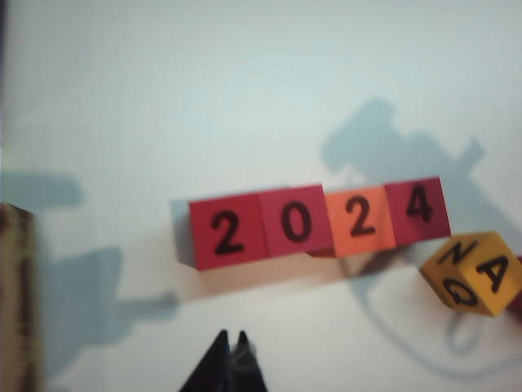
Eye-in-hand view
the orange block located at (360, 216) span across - 0.050m
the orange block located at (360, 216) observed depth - 0.285m
